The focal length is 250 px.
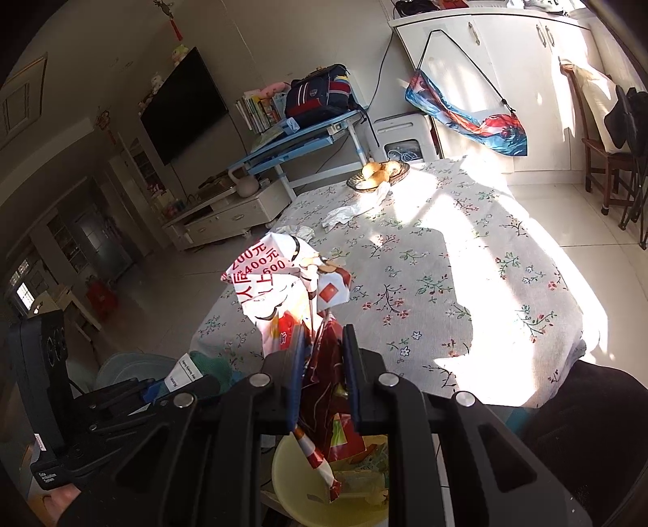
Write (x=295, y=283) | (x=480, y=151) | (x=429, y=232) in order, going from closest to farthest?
1. (x=295, y=283)
2. (x=429, y=232)
3. (x=480, y=151)

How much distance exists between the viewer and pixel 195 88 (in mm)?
1415

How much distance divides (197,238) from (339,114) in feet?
6.078

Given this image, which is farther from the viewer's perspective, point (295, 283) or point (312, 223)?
point (312, 223)

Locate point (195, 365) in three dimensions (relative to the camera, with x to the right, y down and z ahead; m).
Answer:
(-0.101, 0.073, 0.166)

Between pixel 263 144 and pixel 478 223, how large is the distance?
129.1cm

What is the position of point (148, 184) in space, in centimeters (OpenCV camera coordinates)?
(-235.2, -117.5, 256.5)

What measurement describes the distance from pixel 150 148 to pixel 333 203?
9.587 feet

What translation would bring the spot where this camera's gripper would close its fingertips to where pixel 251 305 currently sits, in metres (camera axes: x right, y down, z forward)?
(-0.042, -0.018, 0.004)

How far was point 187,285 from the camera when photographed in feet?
5.927

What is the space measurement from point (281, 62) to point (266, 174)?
875 mm

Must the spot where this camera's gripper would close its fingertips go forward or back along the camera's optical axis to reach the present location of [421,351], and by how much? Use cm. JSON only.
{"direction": "forward", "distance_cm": 6.4}

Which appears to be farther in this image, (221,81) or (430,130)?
(221,81)

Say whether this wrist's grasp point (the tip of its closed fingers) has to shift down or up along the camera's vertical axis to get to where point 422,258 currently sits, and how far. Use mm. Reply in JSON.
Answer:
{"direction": "up", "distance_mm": 53}

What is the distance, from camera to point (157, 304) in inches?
71.94

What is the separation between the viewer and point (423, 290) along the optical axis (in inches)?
9.67

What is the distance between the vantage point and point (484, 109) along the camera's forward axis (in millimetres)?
816

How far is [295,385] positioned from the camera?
7.6 cm

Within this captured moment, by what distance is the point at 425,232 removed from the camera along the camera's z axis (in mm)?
323

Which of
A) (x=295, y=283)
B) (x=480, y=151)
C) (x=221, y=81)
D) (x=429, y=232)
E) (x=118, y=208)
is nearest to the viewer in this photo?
(x=295, y=283)

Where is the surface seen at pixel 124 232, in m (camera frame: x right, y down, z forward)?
(-3.814, -0.760, 3.588)

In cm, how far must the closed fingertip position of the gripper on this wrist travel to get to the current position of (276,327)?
2.7

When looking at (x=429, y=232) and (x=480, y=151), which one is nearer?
(x=429, y=232)

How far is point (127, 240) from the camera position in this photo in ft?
11.934

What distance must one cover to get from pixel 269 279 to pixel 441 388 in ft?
0.522

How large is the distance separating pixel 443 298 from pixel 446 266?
4.8 cm

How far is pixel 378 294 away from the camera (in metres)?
0.271
